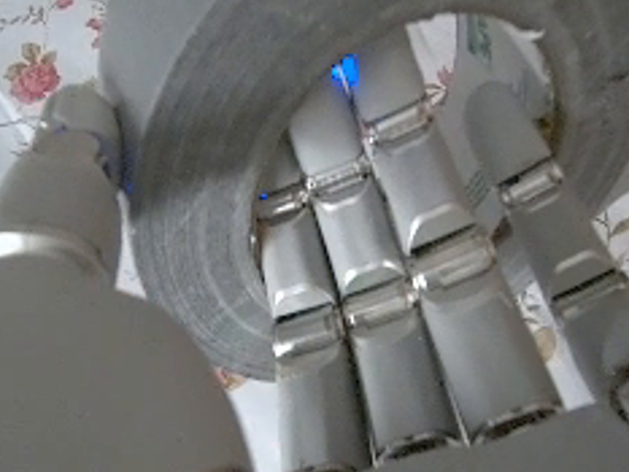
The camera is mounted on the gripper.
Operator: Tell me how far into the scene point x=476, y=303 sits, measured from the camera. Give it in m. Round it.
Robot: 0.10
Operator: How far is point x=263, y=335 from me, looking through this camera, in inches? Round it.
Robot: 5
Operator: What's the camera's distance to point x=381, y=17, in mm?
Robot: 103
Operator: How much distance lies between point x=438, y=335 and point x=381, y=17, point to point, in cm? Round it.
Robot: 5
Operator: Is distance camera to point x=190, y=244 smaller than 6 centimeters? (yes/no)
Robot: no
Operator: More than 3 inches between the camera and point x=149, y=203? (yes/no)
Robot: yes
